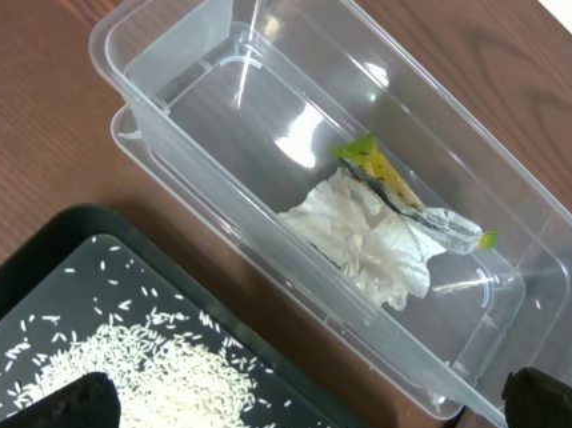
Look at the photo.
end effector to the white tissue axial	196 millimetres
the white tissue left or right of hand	Right
